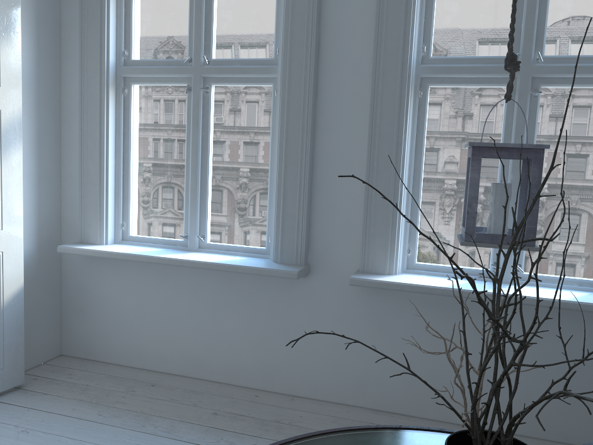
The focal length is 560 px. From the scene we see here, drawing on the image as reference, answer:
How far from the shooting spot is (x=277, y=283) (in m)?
3.09

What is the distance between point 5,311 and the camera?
290cm

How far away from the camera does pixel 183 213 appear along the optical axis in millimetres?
3310

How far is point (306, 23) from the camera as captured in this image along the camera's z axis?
112 inches

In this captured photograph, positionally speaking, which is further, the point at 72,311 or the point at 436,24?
the point at 72,311

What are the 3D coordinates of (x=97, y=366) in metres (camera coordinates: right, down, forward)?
(-1.22, 0.88, 3.40)

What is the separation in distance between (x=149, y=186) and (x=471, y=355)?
6.72 feet

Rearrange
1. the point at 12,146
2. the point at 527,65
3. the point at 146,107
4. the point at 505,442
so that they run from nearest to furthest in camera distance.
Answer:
1. the point at 505,442
2. the point at 527,65
3. the point at 12,146
4. the point at 146,107

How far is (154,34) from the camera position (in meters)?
3.26

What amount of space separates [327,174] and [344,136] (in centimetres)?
22

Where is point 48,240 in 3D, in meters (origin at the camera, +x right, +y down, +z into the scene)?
(-1.51, 0.11, 3.38)

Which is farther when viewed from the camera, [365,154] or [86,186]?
[86,186]

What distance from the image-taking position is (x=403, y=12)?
2704 mm

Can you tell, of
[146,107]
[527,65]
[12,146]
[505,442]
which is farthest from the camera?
[146,107]

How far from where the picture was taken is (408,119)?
9.18ft

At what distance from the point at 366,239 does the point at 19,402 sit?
1.98 m

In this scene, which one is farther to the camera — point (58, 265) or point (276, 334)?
point (58, 265)

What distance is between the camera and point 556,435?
108 inches

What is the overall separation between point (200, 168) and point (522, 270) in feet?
5.95

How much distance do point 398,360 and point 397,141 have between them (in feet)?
3.73

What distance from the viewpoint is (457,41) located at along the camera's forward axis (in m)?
2.78

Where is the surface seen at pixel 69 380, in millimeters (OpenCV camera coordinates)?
(-1296, 902, 3174)

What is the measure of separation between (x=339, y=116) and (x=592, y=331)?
1.60 m
